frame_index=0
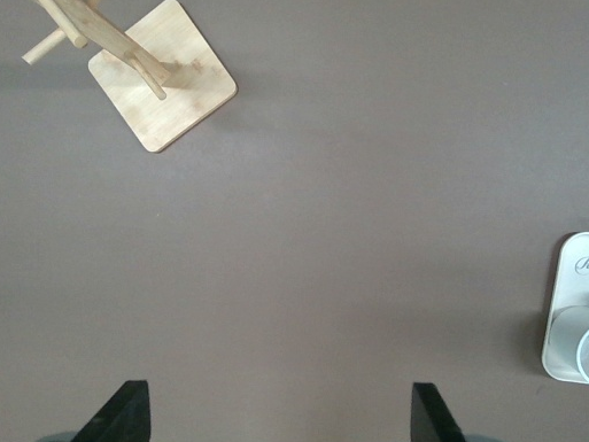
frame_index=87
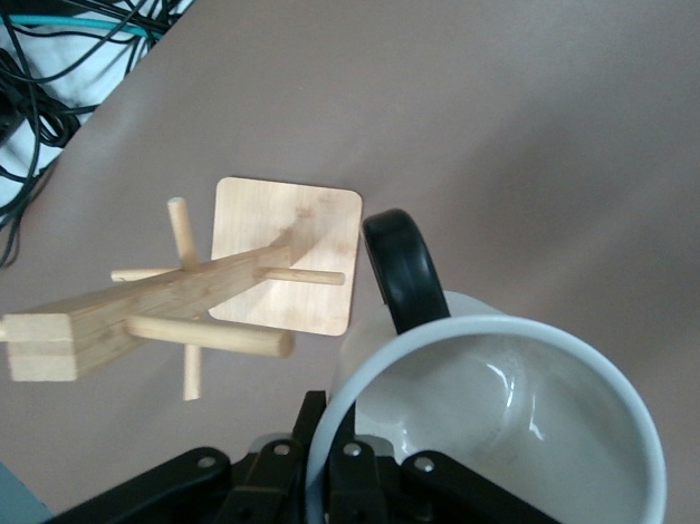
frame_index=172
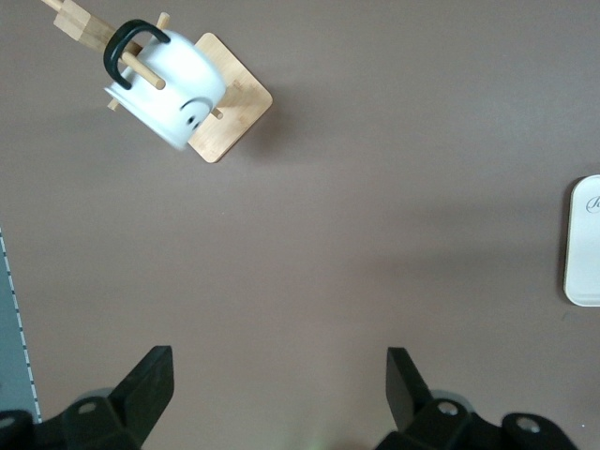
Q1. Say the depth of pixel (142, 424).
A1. Estimated at 124 millimeters.

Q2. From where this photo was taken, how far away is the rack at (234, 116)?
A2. Its depth is about 618 millimeters.

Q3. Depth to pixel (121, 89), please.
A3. Roughly 341 millimeters from the viewpoint.

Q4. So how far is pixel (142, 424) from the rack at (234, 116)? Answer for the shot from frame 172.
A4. 561 millimeters

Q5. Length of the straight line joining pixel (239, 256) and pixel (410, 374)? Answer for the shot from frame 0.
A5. Roughly 311 millimeters.

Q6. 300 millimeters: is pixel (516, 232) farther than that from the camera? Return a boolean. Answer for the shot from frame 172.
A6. True

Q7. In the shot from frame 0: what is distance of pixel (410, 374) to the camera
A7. Looks like 652 millimeters.

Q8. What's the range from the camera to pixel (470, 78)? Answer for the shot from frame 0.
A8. Looks like 623 millimeters.

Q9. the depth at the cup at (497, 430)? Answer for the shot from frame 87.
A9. Roughly 189 millimeters from the viewpoint.

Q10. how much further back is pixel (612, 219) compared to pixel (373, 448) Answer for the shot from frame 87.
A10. Pixel (612, 219) is farther by 317 millimeters.

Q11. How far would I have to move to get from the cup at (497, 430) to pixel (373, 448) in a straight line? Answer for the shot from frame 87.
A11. 87 millimeters

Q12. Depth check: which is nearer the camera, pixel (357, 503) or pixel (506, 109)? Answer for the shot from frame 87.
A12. That's pixel (357, 503).

